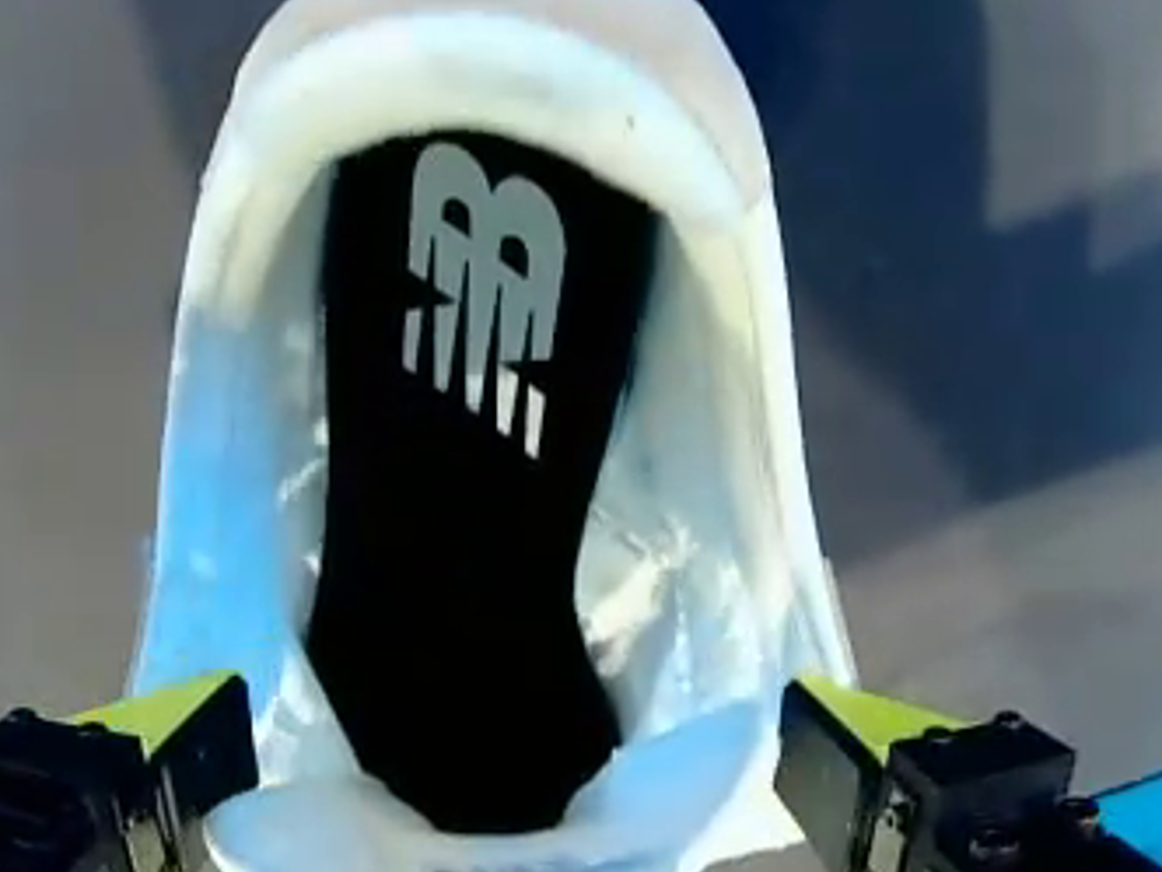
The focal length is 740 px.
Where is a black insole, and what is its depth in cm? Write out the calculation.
Position in the image: (460, 499)
Opposite edges: (325, 472), (594, 493)
Size in pixels = sqrt((594 - 325)^2 + (493 - 472)^2) = 270 px
True size: about 5.4 cm
Depth = focal length * true size / size in pixels = 740 * 5.4 / 270 = 14.8 cm
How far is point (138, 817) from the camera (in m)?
0.066
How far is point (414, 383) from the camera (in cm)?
14.2
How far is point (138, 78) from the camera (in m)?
0.157
